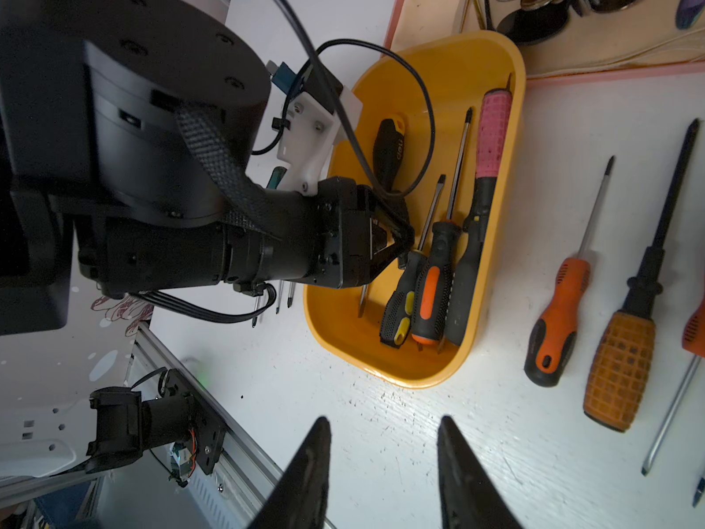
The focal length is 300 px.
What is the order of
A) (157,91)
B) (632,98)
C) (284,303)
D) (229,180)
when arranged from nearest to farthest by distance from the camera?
(157,91), (229,180), (632,98), (284,303)

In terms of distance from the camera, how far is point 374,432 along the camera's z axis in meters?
0.287

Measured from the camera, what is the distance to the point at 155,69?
9.1cm

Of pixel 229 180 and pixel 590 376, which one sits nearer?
pixel 229 180

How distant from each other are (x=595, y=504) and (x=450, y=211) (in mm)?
215

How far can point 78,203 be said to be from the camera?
0.375 feet

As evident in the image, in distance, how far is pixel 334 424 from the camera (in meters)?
0.319

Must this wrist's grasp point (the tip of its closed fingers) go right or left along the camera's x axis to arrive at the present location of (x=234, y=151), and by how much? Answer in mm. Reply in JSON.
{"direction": "left", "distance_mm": 51}

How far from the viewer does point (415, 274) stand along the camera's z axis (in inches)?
9.95

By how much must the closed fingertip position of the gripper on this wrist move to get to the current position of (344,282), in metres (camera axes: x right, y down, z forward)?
(-0.013, -0.039, 0.091)

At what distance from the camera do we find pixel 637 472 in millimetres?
166

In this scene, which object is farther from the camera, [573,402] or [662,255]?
[573,402]

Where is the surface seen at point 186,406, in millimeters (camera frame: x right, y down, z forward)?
(-250, 201, 479)

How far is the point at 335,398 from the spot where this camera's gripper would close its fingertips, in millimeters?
244

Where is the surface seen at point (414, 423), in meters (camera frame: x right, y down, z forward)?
(0.057, 0.133, 0.263)

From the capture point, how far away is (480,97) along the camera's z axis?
0.252m

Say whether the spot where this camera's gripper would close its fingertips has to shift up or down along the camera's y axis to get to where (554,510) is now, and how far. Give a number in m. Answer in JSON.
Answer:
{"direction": "down", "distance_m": 0.106}

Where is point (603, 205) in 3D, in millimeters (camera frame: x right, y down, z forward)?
(177, -39, 193)

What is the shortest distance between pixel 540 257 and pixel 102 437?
0.519m

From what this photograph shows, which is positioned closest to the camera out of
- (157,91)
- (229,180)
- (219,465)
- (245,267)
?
(157,91)

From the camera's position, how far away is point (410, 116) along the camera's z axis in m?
0.299

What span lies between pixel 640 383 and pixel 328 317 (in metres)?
0.230

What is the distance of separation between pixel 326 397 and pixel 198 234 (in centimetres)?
24.6

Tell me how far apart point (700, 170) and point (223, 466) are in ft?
1.875

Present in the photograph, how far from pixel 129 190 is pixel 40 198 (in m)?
0.025

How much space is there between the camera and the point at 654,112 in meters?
0.181
